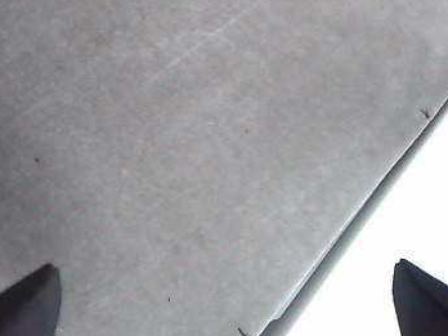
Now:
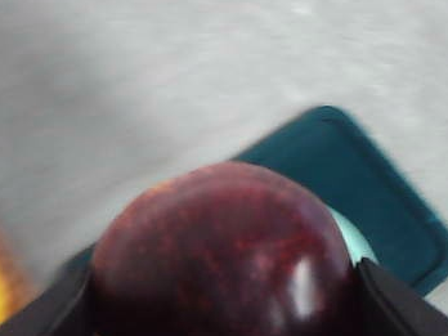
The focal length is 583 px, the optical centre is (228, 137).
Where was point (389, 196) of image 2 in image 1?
out of view
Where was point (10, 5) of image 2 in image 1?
out of view
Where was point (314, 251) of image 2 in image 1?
out of view
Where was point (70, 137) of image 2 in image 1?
out of view
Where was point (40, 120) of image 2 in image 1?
out of view
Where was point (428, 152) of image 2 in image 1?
out of view
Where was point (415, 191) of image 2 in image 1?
out of view
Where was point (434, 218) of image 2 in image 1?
out of view
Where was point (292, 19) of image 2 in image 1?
out of view
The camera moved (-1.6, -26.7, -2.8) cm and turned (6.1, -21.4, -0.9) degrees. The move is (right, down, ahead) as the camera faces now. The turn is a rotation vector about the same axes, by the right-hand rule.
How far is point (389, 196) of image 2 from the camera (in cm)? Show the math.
Match in image 1: out of view, so can't triangulate
Estimated depth ~ 45.9 cm
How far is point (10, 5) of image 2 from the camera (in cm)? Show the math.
Match in image 1: out of view, so can't triangulate
Estimated depth ~ 49.1 cm
